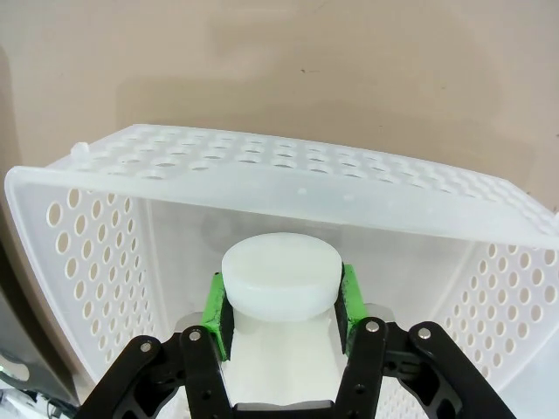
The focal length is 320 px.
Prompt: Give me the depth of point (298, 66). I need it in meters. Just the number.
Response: 0.121

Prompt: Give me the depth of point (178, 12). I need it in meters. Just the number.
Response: 0.109

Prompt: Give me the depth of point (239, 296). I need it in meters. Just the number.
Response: 0.125

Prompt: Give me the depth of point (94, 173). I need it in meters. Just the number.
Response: 0.067

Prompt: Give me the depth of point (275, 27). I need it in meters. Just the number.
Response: 0.113

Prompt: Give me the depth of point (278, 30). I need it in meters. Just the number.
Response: 0.114

